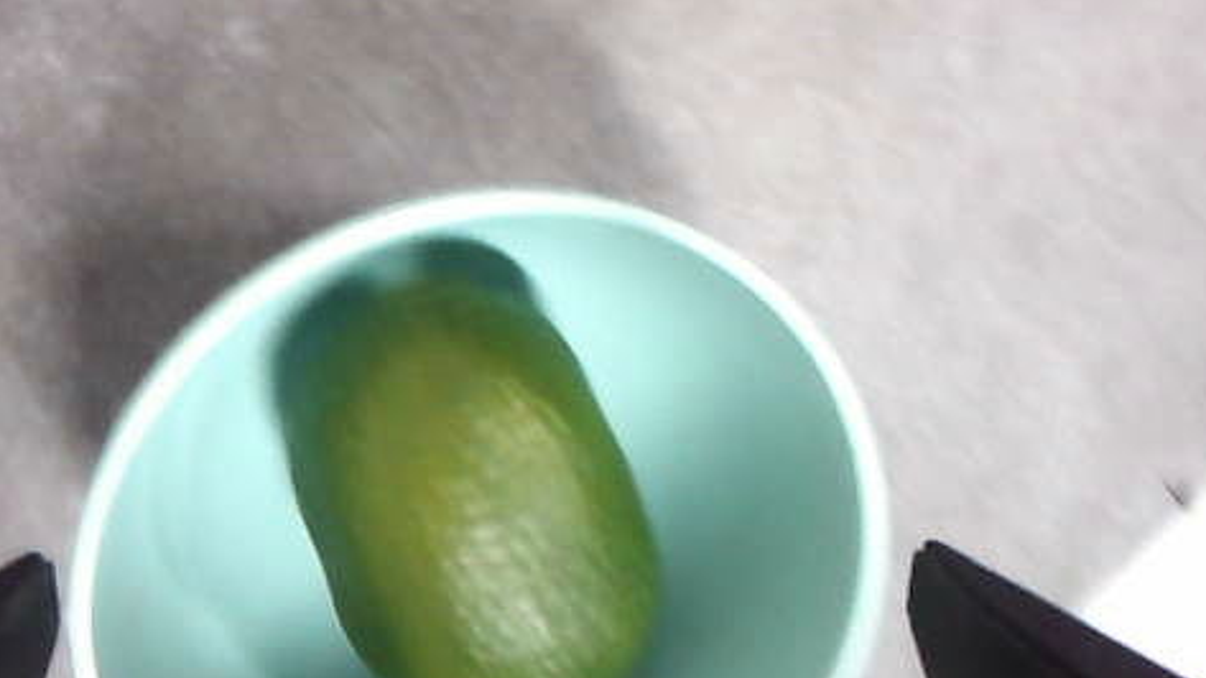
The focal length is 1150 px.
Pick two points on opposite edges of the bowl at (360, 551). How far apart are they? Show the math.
Real size: about 12.4 cm
Endpoints: (75, 551), (886, 551)
Size in pixels = 886 - 75 = 811 px
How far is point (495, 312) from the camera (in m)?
0.190
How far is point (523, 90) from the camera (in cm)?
20.9
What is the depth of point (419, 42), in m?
0.204
